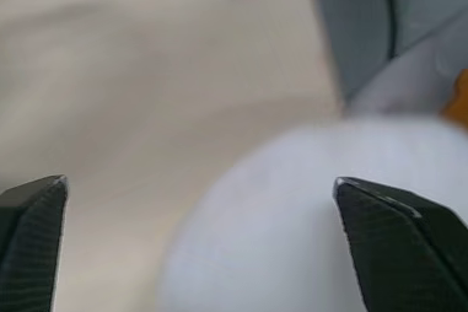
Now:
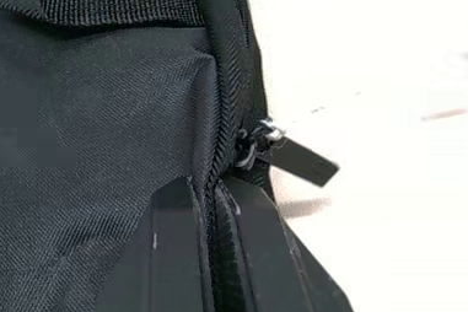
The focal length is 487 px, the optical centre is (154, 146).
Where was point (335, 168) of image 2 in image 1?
out of view
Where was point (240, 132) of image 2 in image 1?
moved
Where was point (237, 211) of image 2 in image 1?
on the gripper
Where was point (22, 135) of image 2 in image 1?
out of view
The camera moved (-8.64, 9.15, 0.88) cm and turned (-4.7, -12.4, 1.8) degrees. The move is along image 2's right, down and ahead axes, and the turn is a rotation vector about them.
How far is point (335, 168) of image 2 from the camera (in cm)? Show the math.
Match in image 1: out of view, so can't triangulate
Estimated depth ≈ 12.4 cm
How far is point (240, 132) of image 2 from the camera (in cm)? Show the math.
Match in image 1: it moved, so can't triangulate
Estimated depth ≈ 10.1 cm
